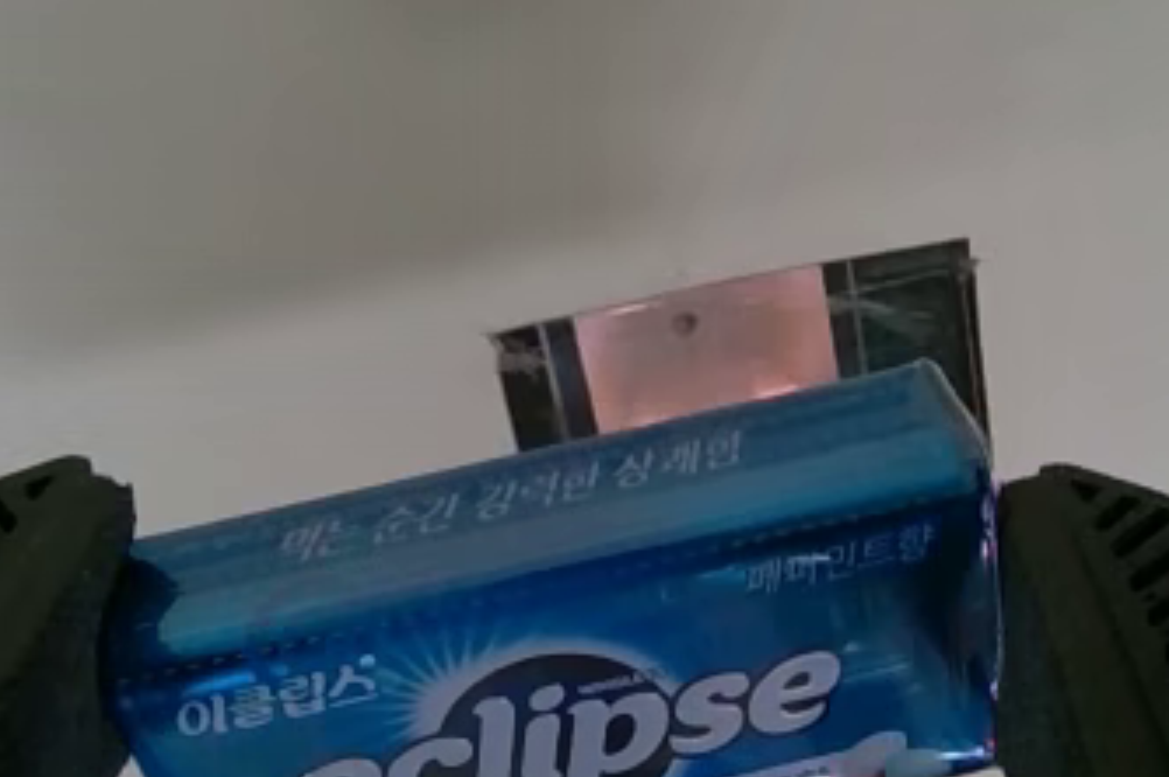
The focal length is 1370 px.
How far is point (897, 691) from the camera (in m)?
0.120
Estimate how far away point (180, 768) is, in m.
0.113
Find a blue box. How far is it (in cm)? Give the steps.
Position in the image: (617, 645)
Opposite edges: (134, 753), (991, 560)
Apparent size = √((991 − 134)² + (753 − 560)²) = 878 px
Physical size ≈ 7.3 cm
Distance from the camera = focal length × physical size ÷ apparent size = 1370 × 7.3 ÷ 878 = 11.4 cm
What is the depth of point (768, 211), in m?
0.184
